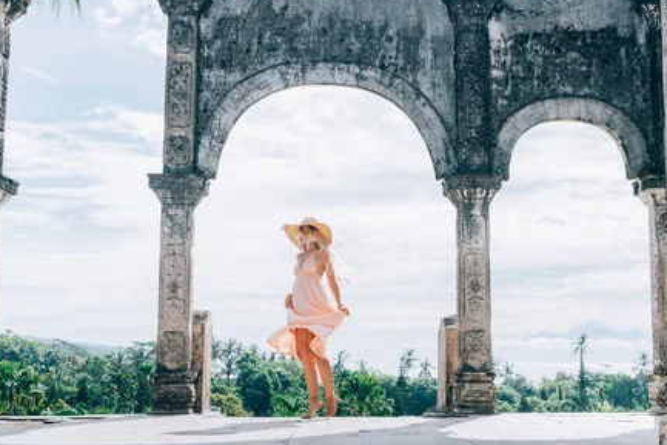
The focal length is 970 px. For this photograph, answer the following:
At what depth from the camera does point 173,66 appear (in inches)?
465

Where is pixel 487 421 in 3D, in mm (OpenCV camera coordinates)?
(1560, 2012, 9798)

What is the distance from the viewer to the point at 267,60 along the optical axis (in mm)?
11967

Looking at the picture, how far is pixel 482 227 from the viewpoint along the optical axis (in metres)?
11.5

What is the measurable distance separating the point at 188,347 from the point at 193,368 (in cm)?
26

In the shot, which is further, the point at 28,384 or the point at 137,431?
the point at 28,384

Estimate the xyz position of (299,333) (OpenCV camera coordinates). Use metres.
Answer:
(-0.32, 1.06, 9.26)

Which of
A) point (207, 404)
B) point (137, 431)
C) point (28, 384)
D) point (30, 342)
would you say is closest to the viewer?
point (137, 431)

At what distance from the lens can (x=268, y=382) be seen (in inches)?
2068

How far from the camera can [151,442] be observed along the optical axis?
6.93 metres

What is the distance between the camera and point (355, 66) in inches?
473

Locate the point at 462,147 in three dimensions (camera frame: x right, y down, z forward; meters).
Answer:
(1.55, -0.91, 11.68)

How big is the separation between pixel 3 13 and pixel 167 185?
2.71m

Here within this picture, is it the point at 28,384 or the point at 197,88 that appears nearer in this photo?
the point at 197,88

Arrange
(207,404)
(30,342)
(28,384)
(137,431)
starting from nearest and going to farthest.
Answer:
1. (137,431)
2. (207,404)
3. (28,384)
4. (30,342)

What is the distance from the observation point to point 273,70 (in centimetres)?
1195

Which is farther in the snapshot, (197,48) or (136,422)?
(197,48)

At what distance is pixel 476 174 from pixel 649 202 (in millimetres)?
2304

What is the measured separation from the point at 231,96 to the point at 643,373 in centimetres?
586

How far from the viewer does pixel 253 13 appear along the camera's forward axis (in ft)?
39.6

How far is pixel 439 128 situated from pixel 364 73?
3.83ft

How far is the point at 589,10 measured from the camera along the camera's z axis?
12.3 meters

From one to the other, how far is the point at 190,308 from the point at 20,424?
2.35 metres
